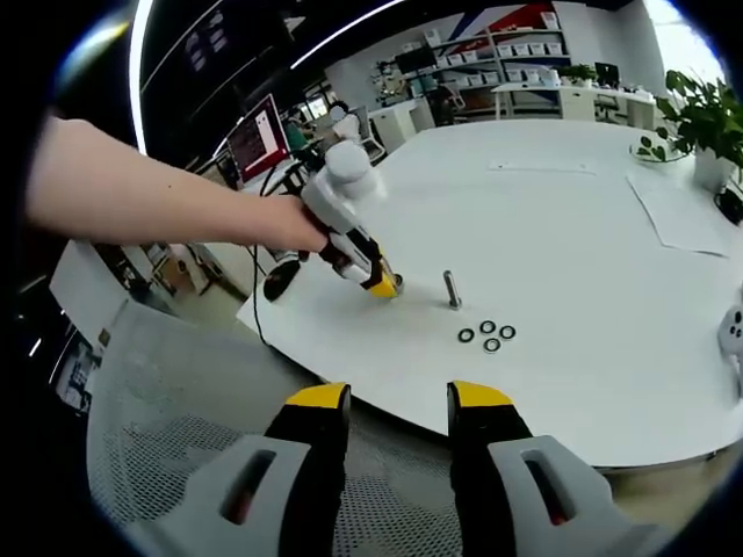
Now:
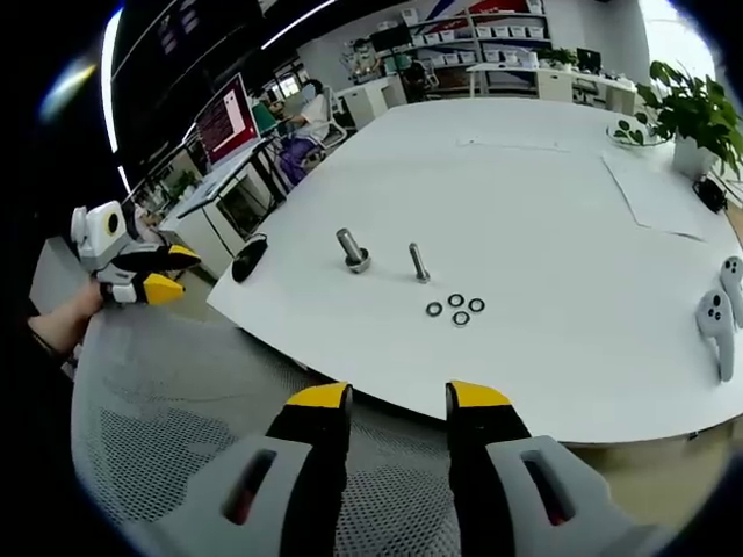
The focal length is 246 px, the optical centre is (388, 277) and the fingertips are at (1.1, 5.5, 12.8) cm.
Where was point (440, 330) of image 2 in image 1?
[471, 356]
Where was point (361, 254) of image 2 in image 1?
[395, 280]
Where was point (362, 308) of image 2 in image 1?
[395, 332]
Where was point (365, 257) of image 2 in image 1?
[399, 282]
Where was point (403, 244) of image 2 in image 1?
[437, 271]
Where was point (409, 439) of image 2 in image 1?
[423, 458]
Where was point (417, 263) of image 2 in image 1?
[451, 290]
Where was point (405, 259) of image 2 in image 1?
[439, 285]
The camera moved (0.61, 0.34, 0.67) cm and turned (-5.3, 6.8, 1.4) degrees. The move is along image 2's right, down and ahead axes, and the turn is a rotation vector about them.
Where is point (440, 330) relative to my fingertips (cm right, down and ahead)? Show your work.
In image 1: (471, 356)
Lens distortion: small
With the camera's turn undone = (471, 356) rotated by (5.3, -6.8, -1.4) degrees = (440, 328)
Shift in y = 328 - 330 = -2 px, too small to triangulate
Depth: about 25.9 cm
Right of the camera: about 5.7 cm
Down from the camera: about 5.8 cm
Offset = (right, down, depth) - fingertips = (5.7, 5.8, 25.9) - (1.1, 5.5, 12.8) = (4.6, 0.3, 13.1) cm
Between the fingers? no
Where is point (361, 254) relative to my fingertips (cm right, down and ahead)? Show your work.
In image 1: (395, 280)
Lens distortion: small
With the camera's turn undone = (395, 280) rotated by (5.3, -6.8, -1.4) degrees = (365, 257)
Shift in x = 365 - 361 = 4 px, too small to triangulate
Depth: about 34.5 cm
Right of the camera = (x - centre x) * depth / focal length = (361 - 388) * 34.5 / 246 = -3.8 cm
Down from the camera = (y - centre y) * depth / focal length = (254 - 277) * 34.5 / 246 = -3.2 cm
Offset = (right, down, depth) - fingertips = (-3.8, -3.2, 34.5) - (1.1, 5.5, 12.8) = (-4.9, -8.7, 21.7) cm
Between the fingers? no
